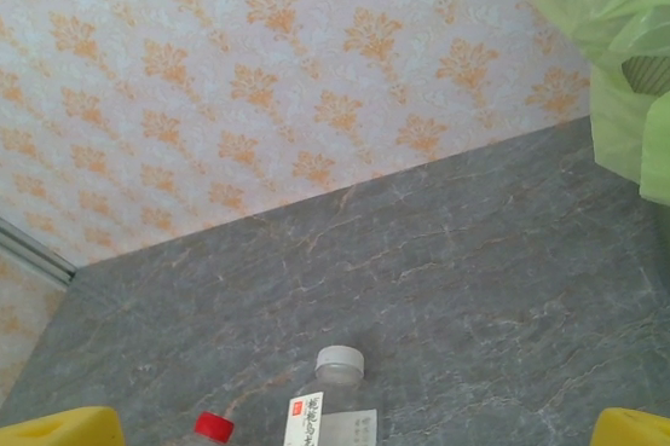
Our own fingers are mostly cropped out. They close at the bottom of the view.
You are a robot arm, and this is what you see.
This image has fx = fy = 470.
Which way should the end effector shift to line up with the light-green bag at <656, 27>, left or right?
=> right
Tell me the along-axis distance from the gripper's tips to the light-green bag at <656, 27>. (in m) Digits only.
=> 0.069
